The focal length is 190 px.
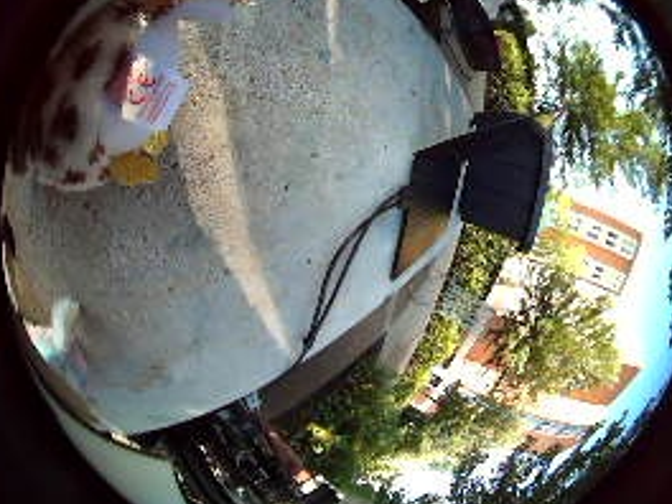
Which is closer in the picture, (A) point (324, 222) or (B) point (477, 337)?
(A) point (324, 222)

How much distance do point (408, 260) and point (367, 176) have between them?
9.48 inches

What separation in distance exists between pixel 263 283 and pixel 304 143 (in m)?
0.130

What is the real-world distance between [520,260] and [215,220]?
17.781 feet

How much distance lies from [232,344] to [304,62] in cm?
26.8

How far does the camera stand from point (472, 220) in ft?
2.067

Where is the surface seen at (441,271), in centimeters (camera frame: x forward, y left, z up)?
(341.4, -202.9, -41.9)

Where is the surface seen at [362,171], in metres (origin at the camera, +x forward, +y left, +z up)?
(0.205, -0.030, 0.091)

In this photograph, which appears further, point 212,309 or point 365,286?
point 365,286

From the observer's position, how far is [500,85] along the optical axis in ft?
6.597

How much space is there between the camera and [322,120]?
14.4 centimetres

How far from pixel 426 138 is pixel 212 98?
13.31 inches

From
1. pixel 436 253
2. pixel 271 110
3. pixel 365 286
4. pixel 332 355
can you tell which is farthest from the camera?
pixel 332 355

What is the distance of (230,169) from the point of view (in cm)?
11.4

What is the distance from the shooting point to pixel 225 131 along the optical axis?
100 mm

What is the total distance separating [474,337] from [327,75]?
5956 millimetres

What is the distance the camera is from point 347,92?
0.482ft

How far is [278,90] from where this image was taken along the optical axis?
0.108 metres

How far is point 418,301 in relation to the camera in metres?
2.836

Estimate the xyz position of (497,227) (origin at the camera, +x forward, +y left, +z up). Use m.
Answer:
(0.551, -0.586, 0.069)

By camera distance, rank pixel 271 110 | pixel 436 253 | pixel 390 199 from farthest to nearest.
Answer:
pixel 436 253 > pixel 390 199 > pixel 271 110

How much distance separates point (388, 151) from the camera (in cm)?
22.4

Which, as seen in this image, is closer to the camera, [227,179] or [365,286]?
[227,179]
